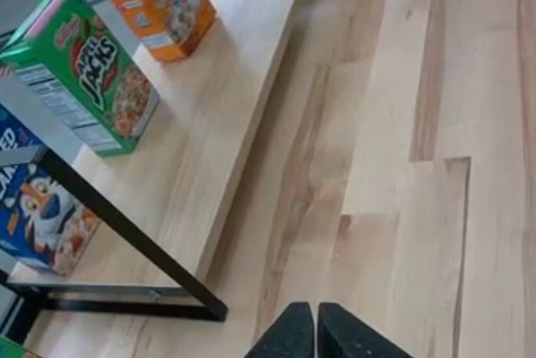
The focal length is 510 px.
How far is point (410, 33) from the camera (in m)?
0.45
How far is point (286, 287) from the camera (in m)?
0.36
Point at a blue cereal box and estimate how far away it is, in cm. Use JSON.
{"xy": [8, 201], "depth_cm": 35.0}
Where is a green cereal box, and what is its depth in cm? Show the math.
Pixel: (68, 59)
Opposite edges: (30, 16), (143, 129)
Size in the image = √((143 - 30)² + (129 - 16)²) = 160 px
Real size ≈ 12.4 cm
Depth = focal length × real size / size in the image = 510 × 12.4 / 160 = 39.5 cm
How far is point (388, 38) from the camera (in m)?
0.46
